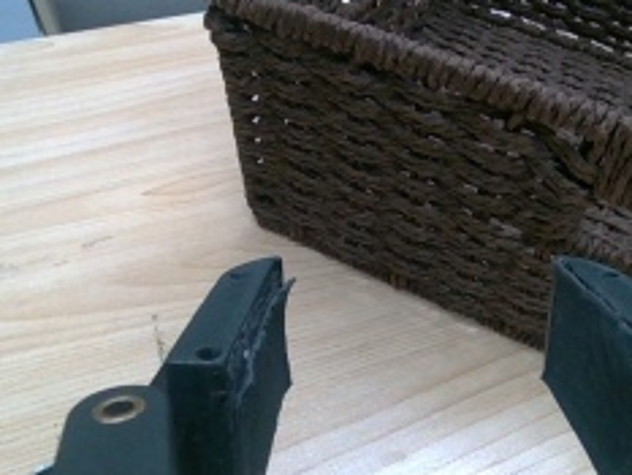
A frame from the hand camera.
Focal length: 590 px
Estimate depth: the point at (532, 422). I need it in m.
Around 0.225 m.

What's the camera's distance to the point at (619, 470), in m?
About 0.073 m from the camera.

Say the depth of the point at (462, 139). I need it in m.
The depth is 0.209 m.

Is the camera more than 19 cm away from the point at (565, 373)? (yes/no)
No.

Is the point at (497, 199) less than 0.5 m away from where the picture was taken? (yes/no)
Yes.

